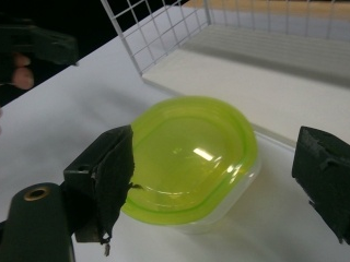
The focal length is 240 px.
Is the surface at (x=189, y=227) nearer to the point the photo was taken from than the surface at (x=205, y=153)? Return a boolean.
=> False
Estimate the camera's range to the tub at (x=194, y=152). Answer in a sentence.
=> The tub at (x=194, y=152) sits about 164 millimeters away.
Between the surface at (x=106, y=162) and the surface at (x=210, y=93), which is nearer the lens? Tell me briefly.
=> Going with the surface at (x=106, y=162).
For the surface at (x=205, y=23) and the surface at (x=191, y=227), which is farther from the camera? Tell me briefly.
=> Looks like the surface at (x=205, y=23).
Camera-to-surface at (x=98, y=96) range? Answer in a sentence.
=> The camera is 368 millimeters from the surface at (x=98, y=96).
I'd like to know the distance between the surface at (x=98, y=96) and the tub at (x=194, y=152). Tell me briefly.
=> About 250 millimeters apart.
